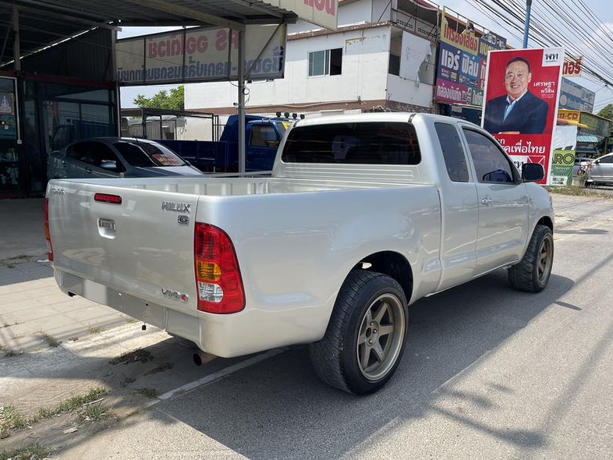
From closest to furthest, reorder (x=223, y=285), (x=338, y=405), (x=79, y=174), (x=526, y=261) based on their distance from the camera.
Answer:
(x=223, y=285) < (x=338, y=405) < (x=526, y=261) < (x=79, y=174)

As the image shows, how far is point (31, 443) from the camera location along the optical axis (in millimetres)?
3126

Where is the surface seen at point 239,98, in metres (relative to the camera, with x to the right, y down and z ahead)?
(-1.42, -2.80, 11.15)

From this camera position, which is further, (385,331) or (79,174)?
(79,174)

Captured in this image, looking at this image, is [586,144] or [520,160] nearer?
[520,160]

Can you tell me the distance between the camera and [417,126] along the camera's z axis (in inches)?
177

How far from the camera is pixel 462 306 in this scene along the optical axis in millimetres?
5812

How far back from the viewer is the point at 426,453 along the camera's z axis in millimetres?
3037

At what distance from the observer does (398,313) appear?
12.9 feet

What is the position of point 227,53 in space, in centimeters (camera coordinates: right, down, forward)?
(-179, -399, 1180)

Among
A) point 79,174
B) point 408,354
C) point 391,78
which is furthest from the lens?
point 391,78

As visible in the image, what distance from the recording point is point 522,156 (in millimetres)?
12093

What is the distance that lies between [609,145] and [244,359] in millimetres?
55215

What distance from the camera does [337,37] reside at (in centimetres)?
2674

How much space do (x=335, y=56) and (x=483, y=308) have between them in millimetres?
23745

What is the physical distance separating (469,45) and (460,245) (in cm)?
2859

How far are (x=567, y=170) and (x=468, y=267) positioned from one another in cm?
2068

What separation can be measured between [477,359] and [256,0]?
22.3 ft

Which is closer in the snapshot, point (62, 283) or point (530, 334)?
point (62, 283)

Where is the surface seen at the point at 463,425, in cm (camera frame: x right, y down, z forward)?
(102, 127, 335)

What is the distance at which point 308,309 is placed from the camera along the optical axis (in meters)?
3.16

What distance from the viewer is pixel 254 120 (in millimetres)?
15574

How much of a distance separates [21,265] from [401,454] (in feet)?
19.2
